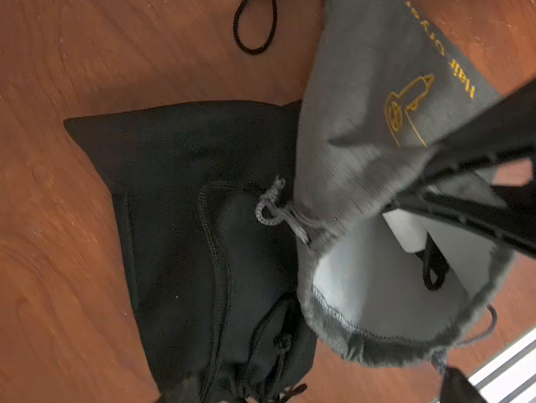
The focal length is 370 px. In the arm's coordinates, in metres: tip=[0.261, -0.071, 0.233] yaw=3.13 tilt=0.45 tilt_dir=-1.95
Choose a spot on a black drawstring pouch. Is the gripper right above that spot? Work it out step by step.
Black drawstring pouch: at (186, 161)
Spot straight below the gripper: (284, 245)
Error right in the image ≈ -0.066 m
Error up in the image ≈ 0.052 m
Image right, in the arm's axes = (cos(yaw), sin(yaw)) = (cos(3.13), sin(3.13)) = (-1.000, 0.012)
Image up, in the arm's axes = (-sin(yaw), cos(yaw)) = (-0.012, -1.000)
Move = error right × image right + error up × image up = -0.066 × (-1.000, 0.012) + 0.052 × (-0.012, -1.000) = (0.065, -0.053) m
Target = tip + move = (0.261, -0.071) + (0.065, -0.053) = (0.326, -0.124) m
Length of the move = √(0.065² + (-0.053)²) = 0.084 m
Lined up (within 0.02 m)? 0.084 ≥ 0.02, so no
